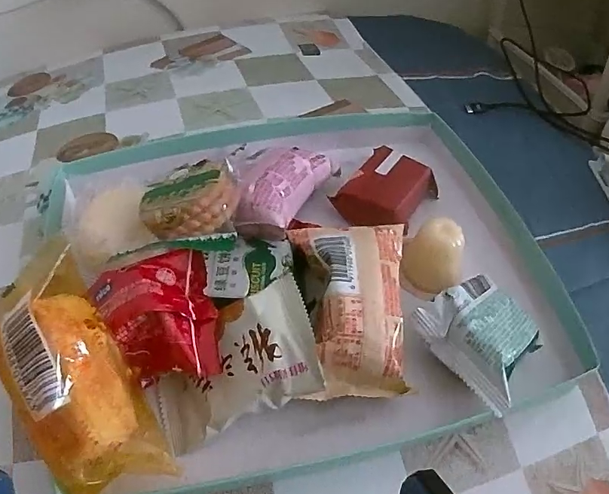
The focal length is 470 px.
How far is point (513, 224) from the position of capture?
0.296m

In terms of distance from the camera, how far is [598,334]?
10.84 inches

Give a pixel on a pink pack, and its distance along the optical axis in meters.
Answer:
(282, 181), 0.262 meters

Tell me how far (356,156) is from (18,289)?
26.2cm

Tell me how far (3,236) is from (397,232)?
0.268 meters

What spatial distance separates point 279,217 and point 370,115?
151 mm

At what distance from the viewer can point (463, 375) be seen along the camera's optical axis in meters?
0.217

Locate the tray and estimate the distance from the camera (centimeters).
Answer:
(508, 227), 30.1 centimeters

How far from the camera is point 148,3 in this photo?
46.8 centimetres

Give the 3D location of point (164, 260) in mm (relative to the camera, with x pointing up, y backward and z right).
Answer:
(-6, -212, -66)

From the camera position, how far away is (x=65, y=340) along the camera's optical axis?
0.159 metres

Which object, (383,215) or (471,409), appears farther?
(383,215)

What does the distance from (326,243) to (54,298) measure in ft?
0.434

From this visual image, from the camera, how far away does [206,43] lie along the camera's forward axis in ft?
1.554

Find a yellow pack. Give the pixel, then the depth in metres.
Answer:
(67, 392), 0.153 metres

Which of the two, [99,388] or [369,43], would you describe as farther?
[369,43]

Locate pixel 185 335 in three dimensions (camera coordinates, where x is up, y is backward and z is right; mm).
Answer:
(-39, -195, -52)

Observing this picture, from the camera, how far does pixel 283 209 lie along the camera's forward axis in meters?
0.252

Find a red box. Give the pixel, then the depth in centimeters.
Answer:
(384, 189), 29.5 centimeters

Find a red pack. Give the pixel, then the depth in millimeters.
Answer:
[165,317], 196 millimeters

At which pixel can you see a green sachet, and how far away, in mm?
[489,332], 216 mm

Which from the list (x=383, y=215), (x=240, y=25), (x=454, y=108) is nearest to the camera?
(x=383, y=215)

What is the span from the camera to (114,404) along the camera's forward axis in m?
0.163
